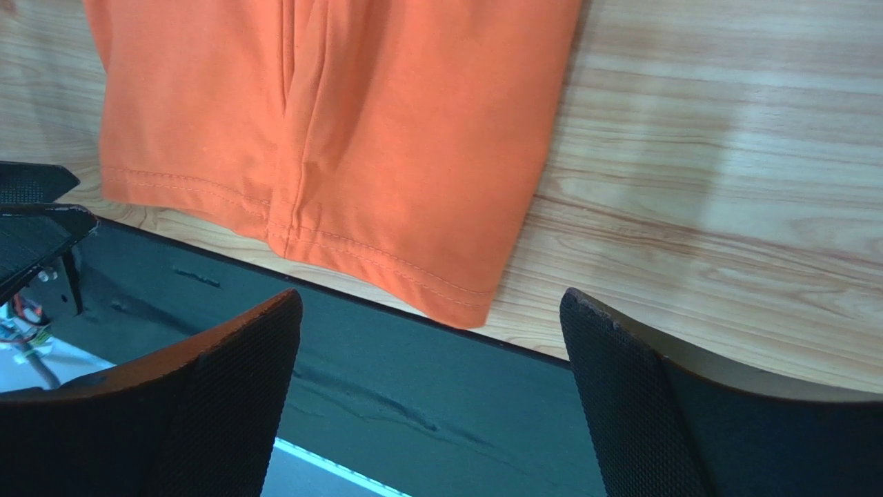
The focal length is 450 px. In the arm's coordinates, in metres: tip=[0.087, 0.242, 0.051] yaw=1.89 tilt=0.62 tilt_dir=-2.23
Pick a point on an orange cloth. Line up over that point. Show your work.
Orange cloth: pixel (332, 123)
Going straight down, the gripper lands at: (464, 263)
Offset right in the picture ≈ -0.053 m
Offset up in the picture ≈ 0.052 m
Picture right, in the arm's axes = (cos(yaw), sin(yaw)) = (cos(1.89), sin(1.89)) = (-0.314, 0.949)
Picture up, in the arm's axes = (-sin(yaw), cos(yaw)) = (-0.949, -0.314)
Move = offset right * picture right + offset up * picture up = -0.053 * (-0.314, 0.949) + 0.052 * (-0.949, -0.314) = (-0.033, -0.067) m
Target = tip + move = (0.087, 0.242) + (-0.033, -0.067) = (0.054, 0.175) m
Distance to move = sqrt((-0.033)^2 + (-0.067)^2) = 0.075 m
Lined up already (within 0.02 m)? 0.075 >= 0.02, so no
